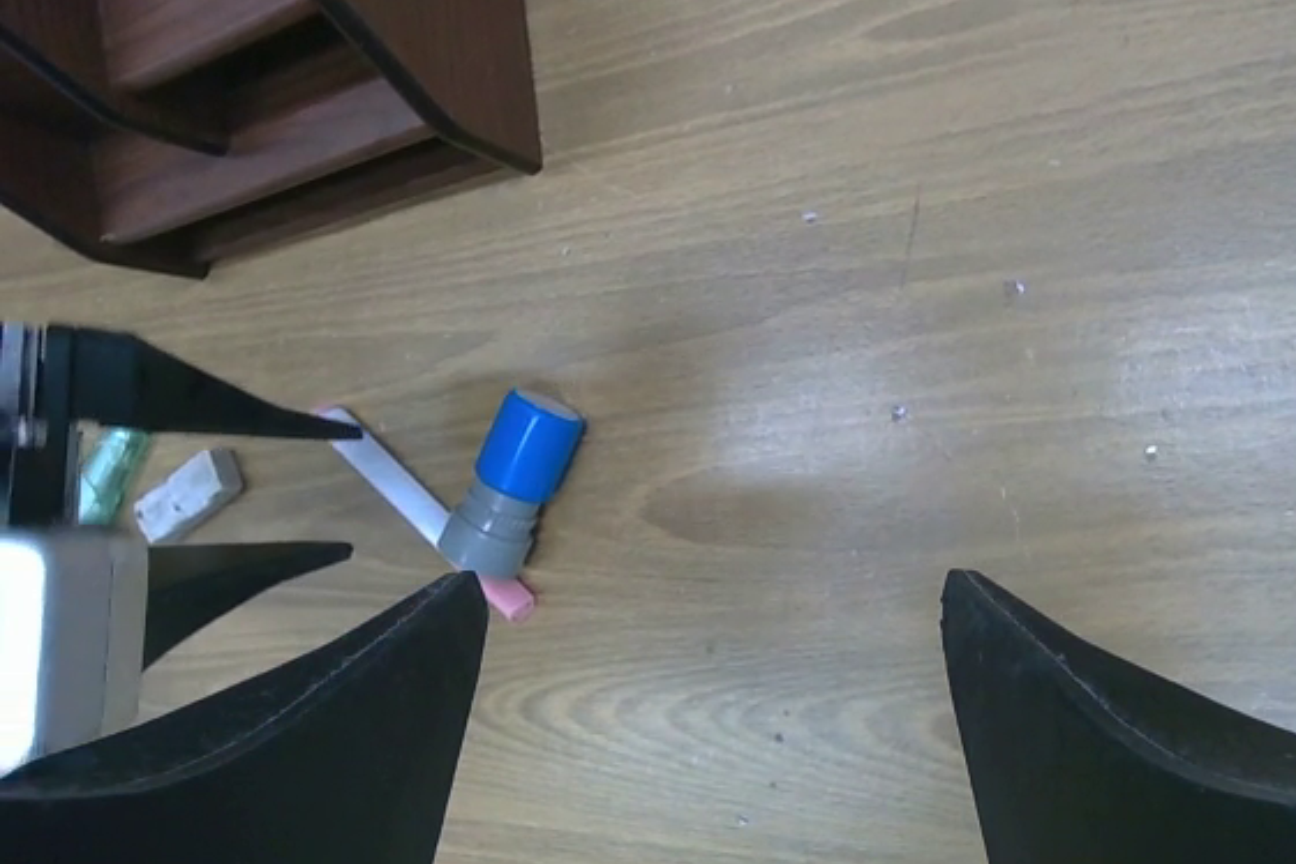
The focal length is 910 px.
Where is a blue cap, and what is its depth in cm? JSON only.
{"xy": [537, 433], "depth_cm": 29.6}
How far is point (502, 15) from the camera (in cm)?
31.4
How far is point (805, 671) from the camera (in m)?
0.28
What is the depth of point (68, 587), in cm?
15.4
